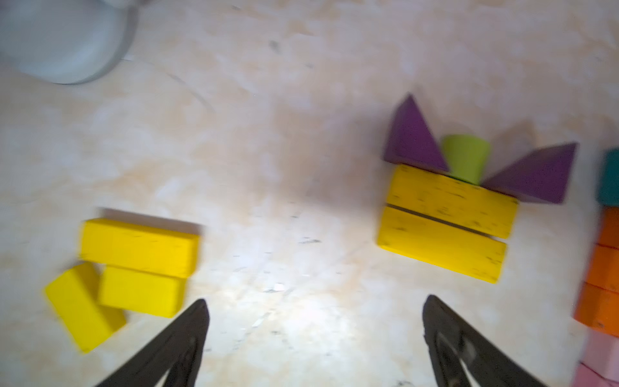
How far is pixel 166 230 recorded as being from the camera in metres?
0.179

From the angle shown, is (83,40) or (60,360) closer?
(83,40)

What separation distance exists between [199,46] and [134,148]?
98 millimetres

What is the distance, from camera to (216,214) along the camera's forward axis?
0.601ft

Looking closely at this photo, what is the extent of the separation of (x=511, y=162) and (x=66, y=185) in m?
0.376

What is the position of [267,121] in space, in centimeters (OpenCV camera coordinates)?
(-3.5, -5.5, 18.3)

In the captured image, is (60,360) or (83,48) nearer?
(83,48)

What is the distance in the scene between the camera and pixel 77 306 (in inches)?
6.79

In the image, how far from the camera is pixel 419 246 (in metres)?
0.166

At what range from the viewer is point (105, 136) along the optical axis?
0.186 m

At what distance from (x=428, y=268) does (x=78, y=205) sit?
11.84 inches

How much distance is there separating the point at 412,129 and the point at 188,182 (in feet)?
0.593

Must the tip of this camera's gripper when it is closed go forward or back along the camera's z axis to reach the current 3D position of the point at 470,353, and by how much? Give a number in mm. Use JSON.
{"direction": "back", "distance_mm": 24}

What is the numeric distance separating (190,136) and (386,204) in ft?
0.567

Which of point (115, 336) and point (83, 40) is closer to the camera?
point (83, 40)

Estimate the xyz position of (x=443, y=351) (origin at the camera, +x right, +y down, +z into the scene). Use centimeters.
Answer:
(5.4, 5.9, 8.7)

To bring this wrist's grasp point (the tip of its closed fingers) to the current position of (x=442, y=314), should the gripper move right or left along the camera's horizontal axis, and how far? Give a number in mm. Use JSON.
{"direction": "right", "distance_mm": 52}

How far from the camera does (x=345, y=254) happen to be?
7.08 inches

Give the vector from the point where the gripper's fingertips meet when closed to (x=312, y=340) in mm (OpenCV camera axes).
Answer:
(2, 64, 84)

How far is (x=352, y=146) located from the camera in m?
0.181

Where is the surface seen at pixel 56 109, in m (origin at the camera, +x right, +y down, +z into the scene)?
(-0.218, -0.066, 0.186)

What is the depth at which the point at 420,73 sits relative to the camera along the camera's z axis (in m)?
0.180

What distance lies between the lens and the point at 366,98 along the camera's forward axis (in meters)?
0.181

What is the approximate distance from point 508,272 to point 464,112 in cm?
12.8

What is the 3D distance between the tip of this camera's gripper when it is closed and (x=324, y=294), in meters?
0.090
